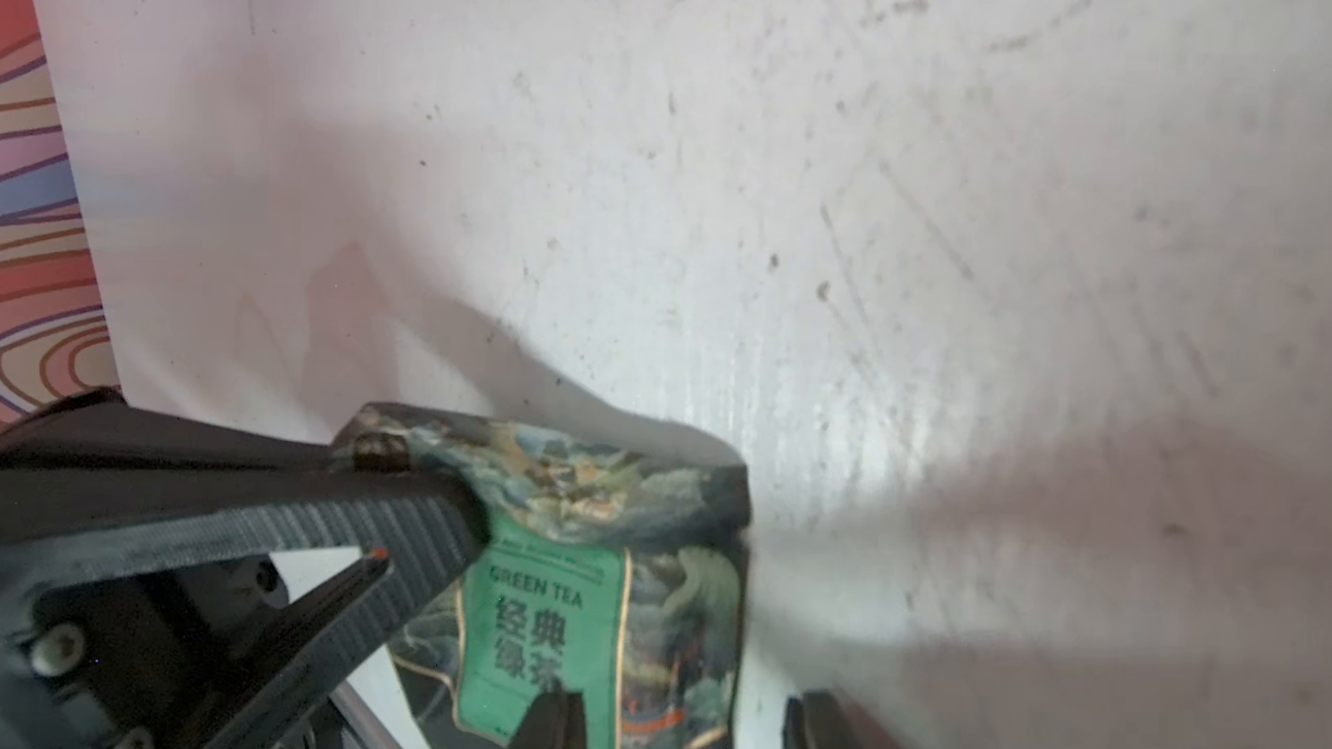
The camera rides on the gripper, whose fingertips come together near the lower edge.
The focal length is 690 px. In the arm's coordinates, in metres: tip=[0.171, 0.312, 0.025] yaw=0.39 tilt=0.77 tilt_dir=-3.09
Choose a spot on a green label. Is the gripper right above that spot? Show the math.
Green label: pixel (540, 591)
Where the gripper would land: (768, 677)
Offset right in the image ≈ -0.040 m
Offset up in the image ≈ 0.003 m
Image right, in the arm's axes = (cos(yaw), sin(yaw)) = (cos(0.39), sin(0.39)) = (0.925, 0.380)
Image up, in the arm's axes = (-sin(yaw), cos(yaw)) = (-0.380, 0.925)
Move = offset right × image right + offset up × image up = -0.040 × (0.925, 0.380) + 0.003 × (-0.380, 0.925) = (-0.038, -0.012) m
Target = tip + move = (0.171, 0.312) + (-0.038, -0.012) = (0.133, 0.300) m
Length of the move = √((-0.038)² + (-0.012)²) = 0.040 m
Lined up (within 0.02 m)? 0.040 ≥ 0.02, so no
